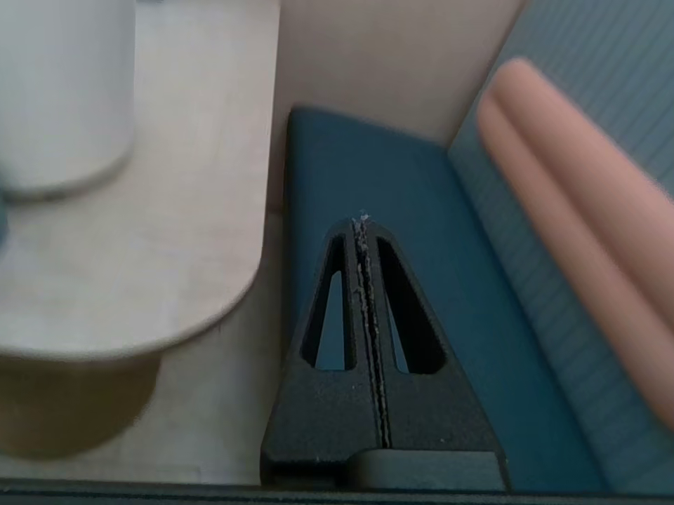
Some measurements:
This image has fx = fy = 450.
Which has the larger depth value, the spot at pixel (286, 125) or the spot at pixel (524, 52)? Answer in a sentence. Of the spot at pixel (286, 125) and the spot at pixel (524, 52), the one farther from the camera is the spot at pixel (286, 125).
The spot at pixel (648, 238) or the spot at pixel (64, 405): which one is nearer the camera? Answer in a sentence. Looking at the spot at pixel (648, 238) and the spot at pixel (64, 405), the camera sits closer to the spot at pixel (648, 238).
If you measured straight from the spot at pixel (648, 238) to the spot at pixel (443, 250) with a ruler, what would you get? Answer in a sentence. From the spot at pixel (648, 238) to the spot at pixel (443, 250) it is 43.9 cm.
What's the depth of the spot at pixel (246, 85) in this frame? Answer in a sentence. The estimated depth of the spot at pixel (246, 85) from the camera is 69.0 cm.
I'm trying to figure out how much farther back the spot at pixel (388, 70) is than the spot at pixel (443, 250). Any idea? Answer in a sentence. Relative to the camera, the spot at pixel (388, 70) is deeper than the spot at pixel (443, 250) by 25.4 cm.
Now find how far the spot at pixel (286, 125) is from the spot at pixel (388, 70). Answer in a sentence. A straight line from the spot at pixel (388, 70) to the spot at pixel (286, 125) would be 35.9 cm long.
